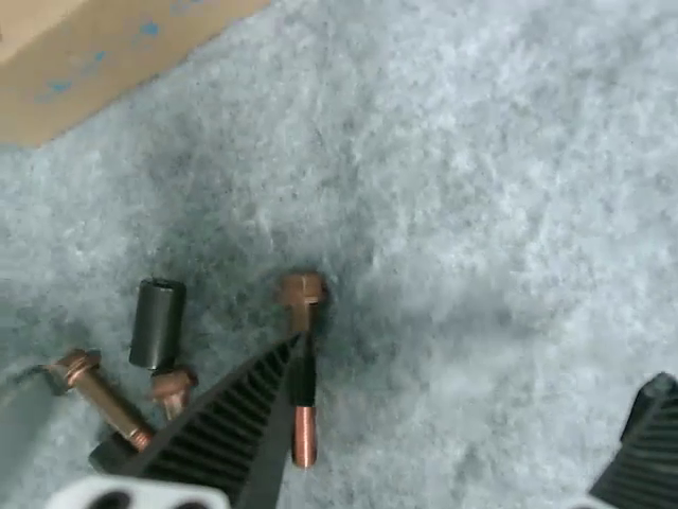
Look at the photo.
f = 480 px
Estimate how far from the lens the surface at (510, 40) is. (in inches) Leave out the unit.

6.1

Camera-to-surface at (292, 486) range, in inches? Leave out the unit.

7.4

Distance from the surface at (510, 40) to the surface at (143, 126), in inches? Leave out the unit.

5.8

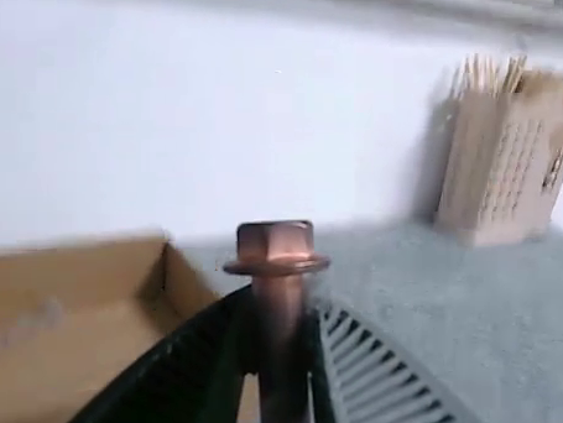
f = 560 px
Estimate how far from the lens the surface at (46, 32) is. (in inches) Leave out the unit.

15.8

Camera-to-surface at (222, 365) range, in inches? Leave out the unit.

4.0

Distance from the surface at (53, 396) to the surface at (330, 249), in inches? Leave out the unit.

11.7

